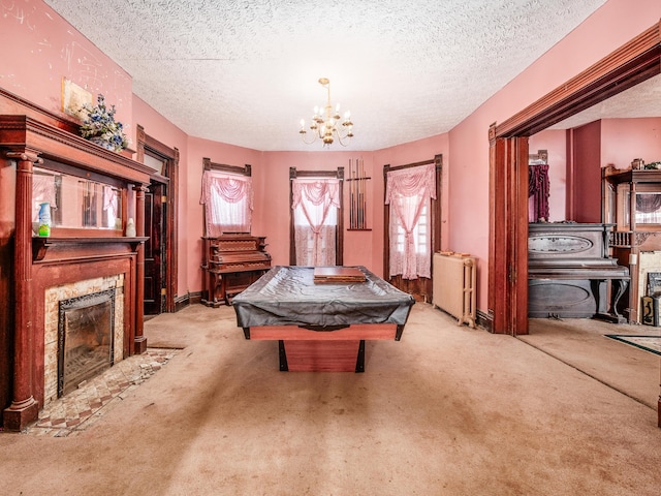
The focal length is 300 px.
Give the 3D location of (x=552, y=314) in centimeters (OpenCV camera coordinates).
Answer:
(316, 95, 434)

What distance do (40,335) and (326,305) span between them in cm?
191

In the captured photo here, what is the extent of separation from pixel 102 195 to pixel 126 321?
1192mm

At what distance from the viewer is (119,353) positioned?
282 centimetres

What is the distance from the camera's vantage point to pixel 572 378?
247cm

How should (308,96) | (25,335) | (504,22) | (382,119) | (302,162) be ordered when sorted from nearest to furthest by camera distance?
(25,335)
(504,22)
(308,96)
(382,119)
(302,162)

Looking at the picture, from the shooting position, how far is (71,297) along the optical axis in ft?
7.50

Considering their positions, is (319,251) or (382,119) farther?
(319,251)

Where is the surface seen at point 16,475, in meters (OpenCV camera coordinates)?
(-1.50, 1.08, 1.44)

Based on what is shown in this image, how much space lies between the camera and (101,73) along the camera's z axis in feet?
9.28

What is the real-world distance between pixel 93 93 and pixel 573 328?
5.90 m

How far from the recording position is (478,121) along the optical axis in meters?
4.03

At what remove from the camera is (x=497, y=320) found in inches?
144

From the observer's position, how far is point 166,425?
1.84 m

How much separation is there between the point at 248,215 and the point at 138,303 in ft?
9.91

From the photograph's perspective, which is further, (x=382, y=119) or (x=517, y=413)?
(x=382, y=119)

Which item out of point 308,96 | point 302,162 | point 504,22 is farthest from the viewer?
point 302,162

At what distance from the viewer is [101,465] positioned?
4.94ft

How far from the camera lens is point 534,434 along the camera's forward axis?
176cm

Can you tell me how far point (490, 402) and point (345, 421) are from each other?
1039 mm

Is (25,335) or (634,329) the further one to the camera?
(634,329)

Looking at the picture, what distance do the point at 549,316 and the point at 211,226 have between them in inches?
217

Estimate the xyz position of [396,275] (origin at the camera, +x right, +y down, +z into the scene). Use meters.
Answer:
(1.24, 0.52, 5.77)
